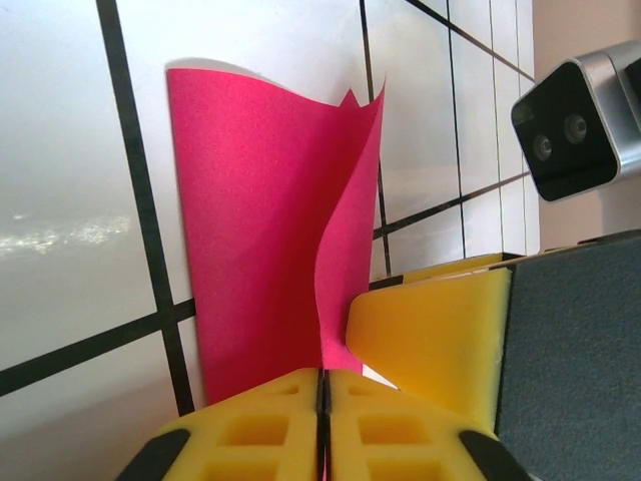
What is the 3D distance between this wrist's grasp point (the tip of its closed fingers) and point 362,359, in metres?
0.01

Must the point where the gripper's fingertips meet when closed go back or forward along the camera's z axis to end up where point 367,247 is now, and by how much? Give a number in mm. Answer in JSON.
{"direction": "forward", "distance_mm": 30}

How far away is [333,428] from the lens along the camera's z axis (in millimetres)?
64

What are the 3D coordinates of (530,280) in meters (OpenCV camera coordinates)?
(0.042, 0.007, 0.077)

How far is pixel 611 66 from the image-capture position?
11.7 centimetres

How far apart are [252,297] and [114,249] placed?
0.121 feet

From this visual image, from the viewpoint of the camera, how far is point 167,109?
0.277 feet

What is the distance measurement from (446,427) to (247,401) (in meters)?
0.04

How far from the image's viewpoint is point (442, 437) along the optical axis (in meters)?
0.06

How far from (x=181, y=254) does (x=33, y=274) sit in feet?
0.09

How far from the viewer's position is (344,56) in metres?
0.14

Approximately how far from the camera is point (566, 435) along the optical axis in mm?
74

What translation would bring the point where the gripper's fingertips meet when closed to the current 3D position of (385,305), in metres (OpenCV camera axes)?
(0.015, -0.019, 0.001)

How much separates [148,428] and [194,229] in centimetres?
4.3

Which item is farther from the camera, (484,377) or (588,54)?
(588,54)

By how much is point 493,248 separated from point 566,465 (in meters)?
0.25

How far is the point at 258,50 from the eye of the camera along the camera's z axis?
10.5cm

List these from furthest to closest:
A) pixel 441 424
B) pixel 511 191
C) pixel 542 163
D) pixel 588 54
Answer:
pixel 511 191 → pixel 542 163 → pixel 588 54 → pixel 441 424

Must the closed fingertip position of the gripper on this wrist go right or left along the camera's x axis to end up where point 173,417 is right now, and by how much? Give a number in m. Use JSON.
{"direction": "left", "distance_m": 0.033}

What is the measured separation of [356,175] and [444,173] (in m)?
0.11

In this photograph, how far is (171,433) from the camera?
63 mm

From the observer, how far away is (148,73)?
0.265 ft

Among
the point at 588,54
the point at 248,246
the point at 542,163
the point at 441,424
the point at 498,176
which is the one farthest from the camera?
the point at 498,176

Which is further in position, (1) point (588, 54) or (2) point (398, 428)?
(1) point (588, 54)

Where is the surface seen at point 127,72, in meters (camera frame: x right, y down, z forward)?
(-0.038, -0.034, 0.077)

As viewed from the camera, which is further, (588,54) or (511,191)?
(511,191)

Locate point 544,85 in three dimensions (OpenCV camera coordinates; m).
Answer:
(0.079, -0.055, 0.137)
